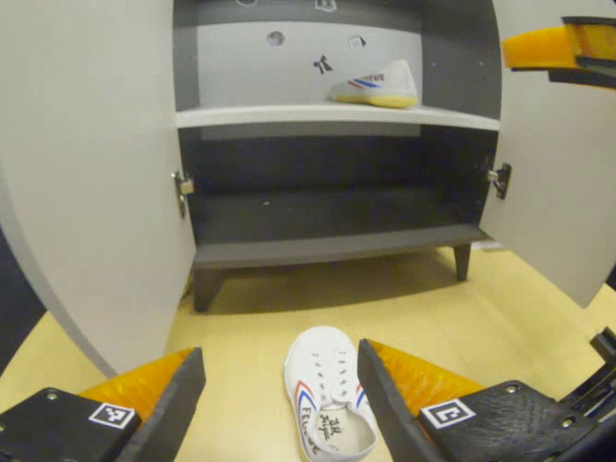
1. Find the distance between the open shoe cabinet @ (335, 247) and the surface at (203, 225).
roughly 22.0cm
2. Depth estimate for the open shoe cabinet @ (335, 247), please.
roughly 41.2cm
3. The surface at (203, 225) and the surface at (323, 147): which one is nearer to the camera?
the surface at (203, 225)
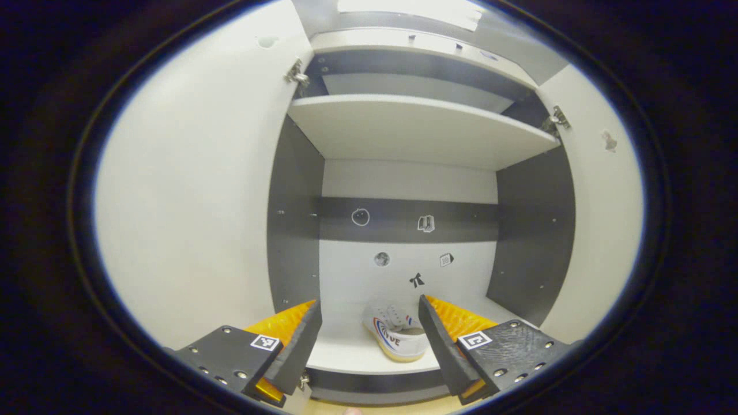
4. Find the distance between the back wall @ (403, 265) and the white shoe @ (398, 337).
roughly 24.7cm
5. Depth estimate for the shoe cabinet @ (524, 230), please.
roughly 33.3cm
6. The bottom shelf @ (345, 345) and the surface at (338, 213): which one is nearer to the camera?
the bottom shelf @ (345, 345)
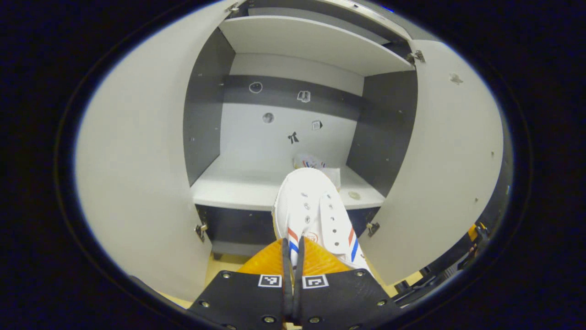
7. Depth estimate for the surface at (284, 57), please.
roughly 23.0cm
